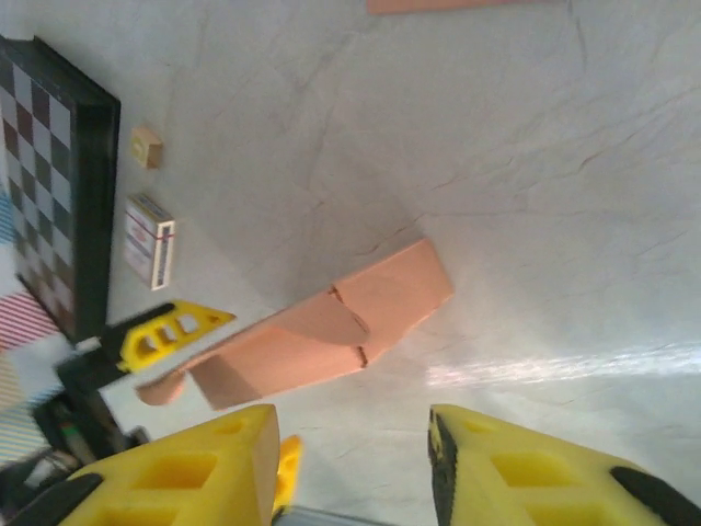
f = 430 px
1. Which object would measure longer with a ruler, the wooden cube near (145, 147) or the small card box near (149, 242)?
The small card box.
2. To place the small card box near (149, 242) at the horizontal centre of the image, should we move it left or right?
Right.
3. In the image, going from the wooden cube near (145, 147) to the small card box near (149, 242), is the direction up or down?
Down.
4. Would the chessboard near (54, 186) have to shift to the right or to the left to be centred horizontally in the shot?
Right.
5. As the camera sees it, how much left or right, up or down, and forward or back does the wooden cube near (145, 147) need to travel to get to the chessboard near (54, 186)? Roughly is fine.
0.14 m left; 0.02 m down; 0.08 m forward.
